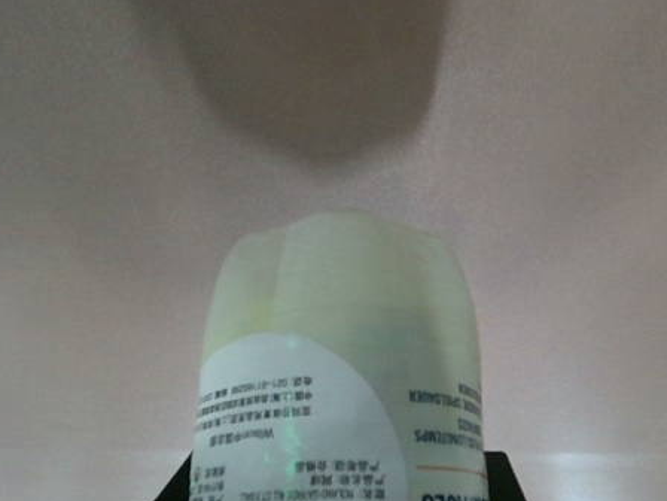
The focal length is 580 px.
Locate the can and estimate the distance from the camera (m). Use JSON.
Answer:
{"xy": [338, 421], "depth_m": 0.114}

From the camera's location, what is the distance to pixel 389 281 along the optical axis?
0.428 ft

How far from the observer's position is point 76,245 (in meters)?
0.239

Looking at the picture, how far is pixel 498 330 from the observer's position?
0.283 meters

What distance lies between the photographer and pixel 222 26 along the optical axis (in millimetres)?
163

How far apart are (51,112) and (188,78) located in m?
0.047

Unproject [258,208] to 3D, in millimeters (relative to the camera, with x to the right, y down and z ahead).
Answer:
(-27, -16, 219)

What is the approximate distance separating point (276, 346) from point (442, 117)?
0.098 metres

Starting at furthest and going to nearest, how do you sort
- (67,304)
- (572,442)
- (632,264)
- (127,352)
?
(572,442) > (127,352) > (67,304) > (632,264)

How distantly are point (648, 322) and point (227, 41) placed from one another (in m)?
0.236

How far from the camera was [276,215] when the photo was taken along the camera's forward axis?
22.1 centimetres

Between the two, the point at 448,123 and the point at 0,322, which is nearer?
the point at 448,123

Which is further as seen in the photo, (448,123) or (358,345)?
(448,123)

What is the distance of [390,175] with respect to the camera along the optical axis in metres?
0.203

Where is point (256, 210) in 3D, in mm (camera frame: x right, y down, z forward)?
(-28, -15, 220)

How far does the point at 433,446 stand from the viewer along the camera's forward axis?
0.116 m

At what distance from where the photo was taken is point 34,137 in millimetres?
197

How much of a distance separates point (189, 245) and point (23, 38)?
9.3cm
